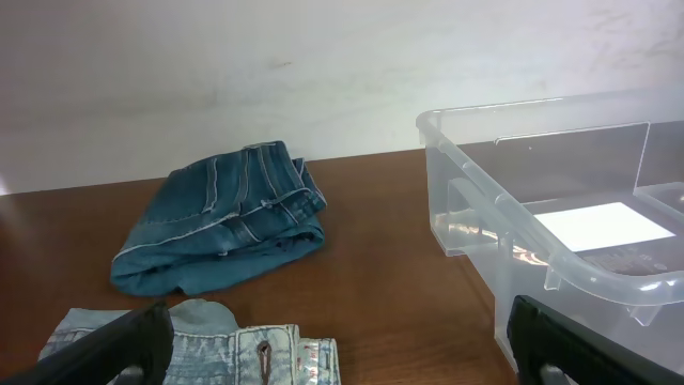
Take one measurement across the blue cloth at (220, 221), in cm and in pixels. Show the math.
Real size: about 22.9 cm
Endpoints: (112, 263), (314, 185)
Apparent size = sqrt((314 - 112)^2 + (263 - 185)^2) = 217 px
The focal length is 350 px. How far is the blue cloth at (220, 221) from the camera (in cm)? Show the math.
Depth = focal length * real size / apparent size = 350 * 22.9 / 217 = 36.9 cm
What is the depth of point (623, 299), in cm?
15.4
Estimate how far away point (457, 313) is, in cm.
30.7
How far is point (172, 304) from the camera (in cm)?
33.7
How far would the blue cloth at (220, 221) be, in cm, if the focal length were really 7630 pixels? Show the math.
Depth = focal length * real size / apparent size = 7630 * 22.9 / 217 = 805.2 cm
